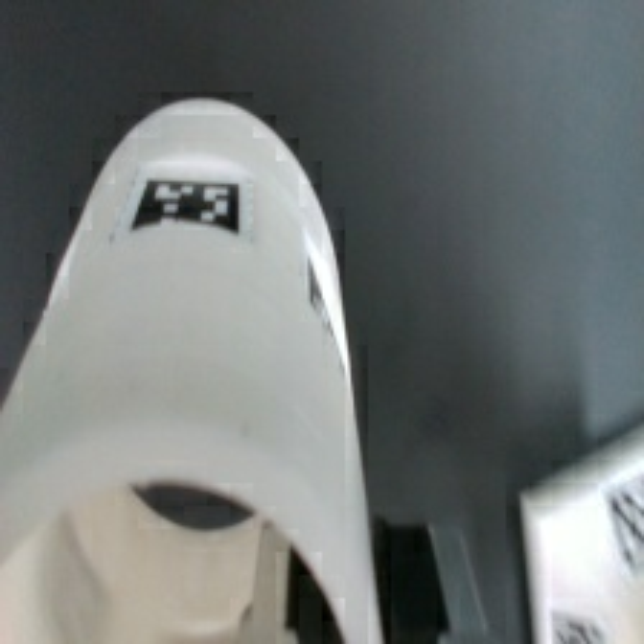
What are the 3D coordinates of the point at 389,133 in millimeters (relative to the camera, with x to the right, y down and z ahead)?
(25, -42, 183)

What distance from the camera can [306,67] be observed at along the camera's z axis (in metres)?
0.175

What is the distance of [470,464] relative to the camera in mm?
213

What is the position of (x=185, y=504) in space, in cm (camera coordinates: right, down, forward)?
(-6.2, 4.6, 20.0)

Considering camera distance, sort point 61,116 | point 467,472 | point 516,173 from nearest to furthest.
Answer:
point 61,116 → point 516,173 → point 467,472

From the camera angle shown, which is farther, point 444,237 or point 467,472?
point 467,472

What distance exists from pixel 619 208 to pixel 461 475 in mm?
96

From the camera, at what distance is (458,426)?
21.0cm

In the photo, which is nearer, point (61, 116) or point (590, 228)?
point (61, 116)

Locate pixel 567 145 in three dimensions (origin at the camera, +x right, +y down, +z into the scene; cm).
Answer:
(10.2, -4.1, 19.2)

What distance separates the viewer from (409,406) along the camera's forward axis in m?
0.205

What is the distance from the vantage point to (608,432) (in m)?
0.219

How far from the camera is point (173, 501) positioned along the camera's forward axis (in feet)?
0.653

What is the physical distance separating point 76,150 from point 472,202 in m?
0.158

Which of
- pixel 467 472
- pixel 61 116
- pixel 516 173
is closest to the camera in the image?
pixel 61 116

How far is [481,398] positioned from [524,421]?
2.3 cm

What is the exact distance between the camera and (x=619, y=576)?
8.08 inches

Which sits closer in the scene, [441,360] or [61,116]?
[61,116]

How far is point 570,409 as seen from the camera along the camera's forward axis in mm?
214

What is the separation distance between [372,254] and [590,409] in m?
0.115

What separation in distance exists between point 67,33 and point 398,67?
0.122 m

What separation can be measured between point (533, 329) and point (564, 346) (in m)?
0.017

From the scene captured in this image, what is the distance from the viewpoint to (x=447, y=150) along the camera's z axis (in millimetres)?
187
